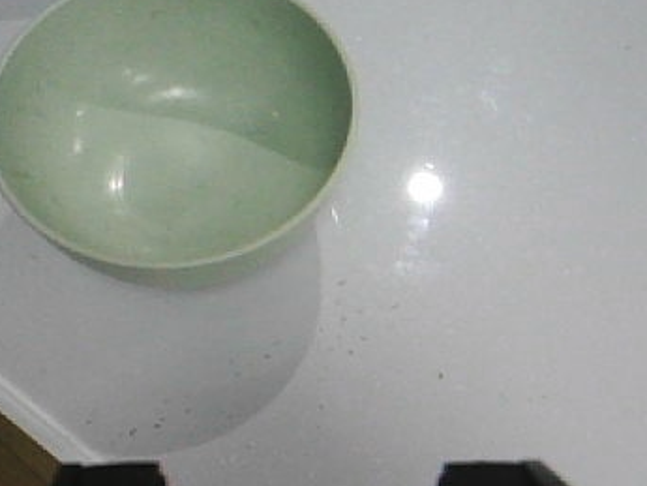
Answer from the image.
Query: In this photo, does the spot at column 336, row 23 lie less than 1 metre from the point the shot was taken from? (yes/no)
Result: Yes
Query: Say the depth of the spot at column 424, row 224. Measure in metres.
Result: 0.379
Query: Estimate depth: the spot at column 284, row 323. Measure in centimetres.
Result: 35.4
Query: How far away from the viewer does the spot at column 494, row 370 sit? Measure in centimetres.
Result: 34.9
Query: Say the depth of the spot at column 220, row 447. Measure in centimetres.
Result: 33.0
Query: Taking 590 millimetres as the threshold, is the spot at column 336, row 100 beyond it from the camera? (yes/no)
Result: No
